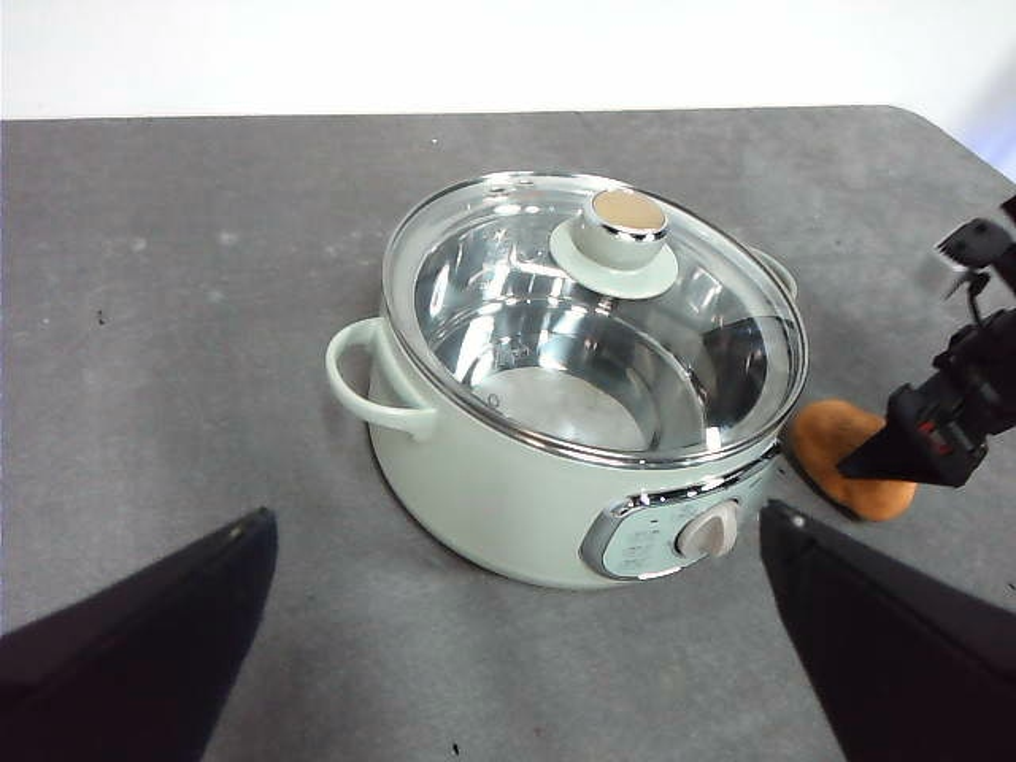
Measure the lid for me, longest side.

I'd put the lid at 23.3 cm.

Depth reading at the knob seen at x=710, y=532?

Roughly 36.1 cm from the viewpoint.

